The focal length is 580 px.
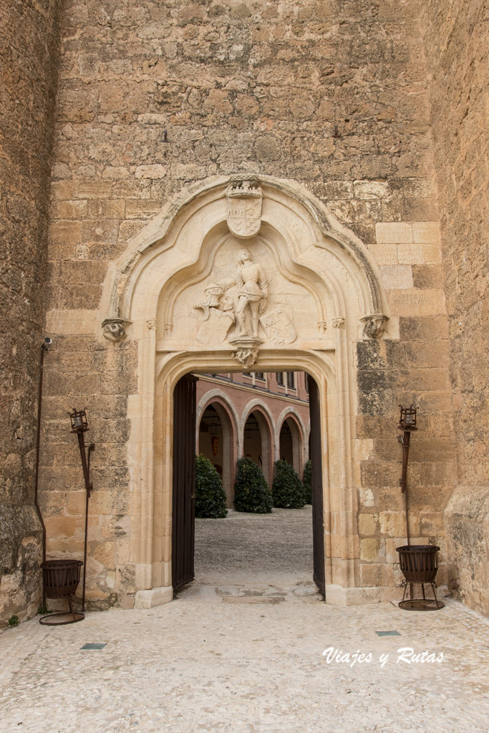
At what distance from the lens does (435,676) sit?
3.56 metres

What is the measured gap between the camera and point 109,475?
18.4 feet

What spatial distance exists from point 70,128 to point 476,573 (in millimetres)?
5974

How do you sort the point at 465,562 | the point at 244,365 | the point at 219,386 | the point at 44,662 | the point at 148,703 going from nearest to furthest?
the point at 148,703 < the point at 44,662 < the point at 465,562 < the point at 244,365 < the point at 219,386

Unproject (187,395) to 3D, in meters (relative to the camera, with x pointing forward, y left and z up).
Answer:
(6.48, 0.64, -0.32)

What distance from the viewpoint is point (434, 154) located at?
20.3 feet

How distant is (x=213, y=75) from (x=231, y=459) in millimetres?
13842

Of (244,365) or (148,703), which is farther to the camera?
(244,365)

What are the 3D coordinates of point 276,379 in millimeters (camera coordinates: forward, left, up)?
(22844, -1236, -492)

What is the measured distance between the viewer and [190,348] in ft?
19.6

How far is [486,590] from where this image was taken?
15.4 ft

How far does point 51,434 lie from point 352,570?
3152mm

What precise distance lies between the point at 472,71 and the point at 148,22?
3678 millimetres

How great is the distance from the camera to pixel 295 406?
940 inches

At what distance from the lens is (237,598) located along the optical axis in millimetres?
5801

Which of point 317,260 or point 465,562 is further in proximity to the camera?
point 317,260

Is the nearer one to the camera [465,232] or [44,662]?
[44,662]

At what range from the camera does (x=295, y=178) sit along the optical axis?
6.19 meters

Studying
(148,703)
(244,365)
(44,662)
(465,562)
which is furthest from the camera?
(244,365)

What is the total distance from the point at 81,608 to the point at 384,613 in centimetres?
273

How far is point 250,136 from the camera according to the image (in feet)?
20.6

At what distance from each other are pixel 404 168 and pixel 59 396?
14.1ft

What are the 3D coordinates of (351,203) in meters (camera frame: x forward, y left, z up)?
(6.11, -1.12, 1.71)
